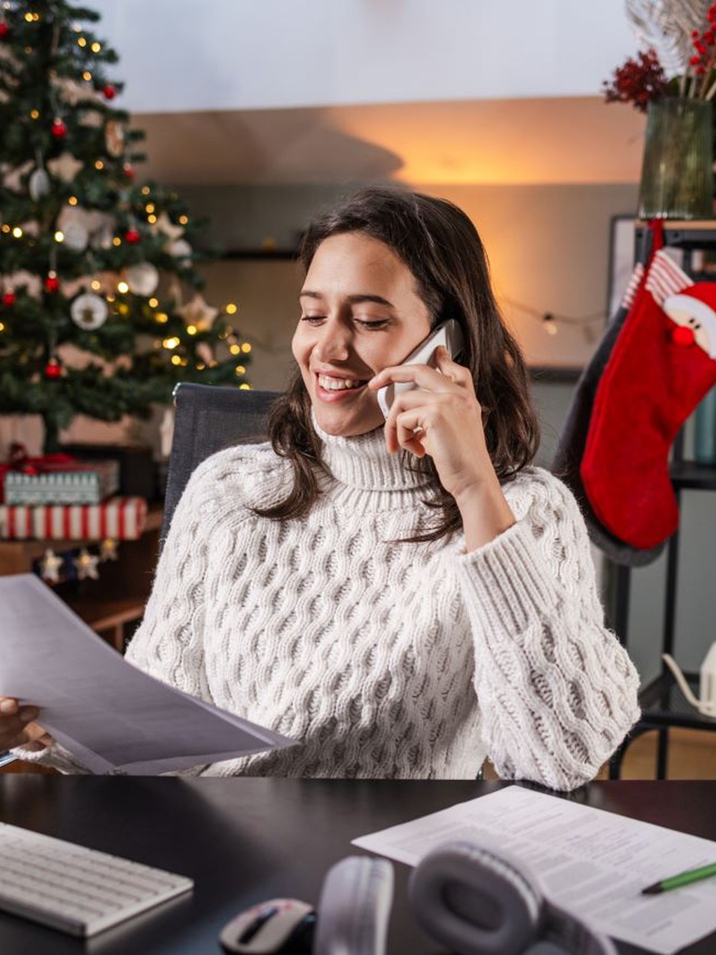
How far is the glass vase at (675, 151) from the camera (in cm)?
244.5
